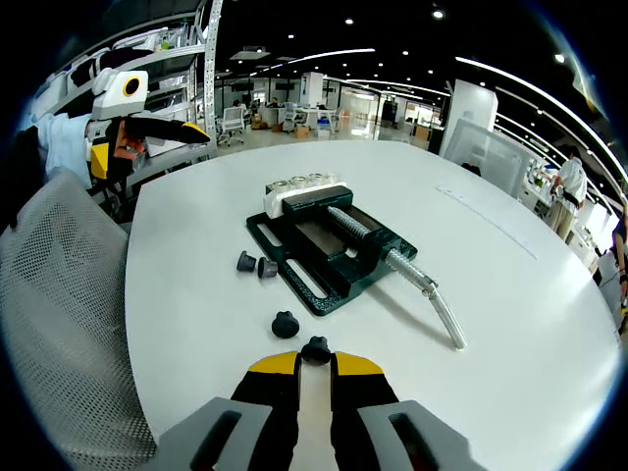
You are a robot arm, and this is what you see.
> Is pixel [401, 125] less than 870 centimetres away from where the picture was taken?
yes
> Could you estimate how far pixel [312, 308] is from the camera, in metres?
That's 0.150 metres.
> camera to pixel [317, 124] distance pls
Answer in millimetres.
The camera is 4080 millimetres from pixel [317, 124].
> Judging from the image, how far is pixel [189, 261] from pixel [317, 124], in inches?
That's roughly 190.9 inches.
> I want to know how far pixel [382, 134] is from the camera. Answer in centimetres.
442.4 centimetres from the camera.
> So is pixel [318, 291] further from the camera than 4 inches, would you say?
yes
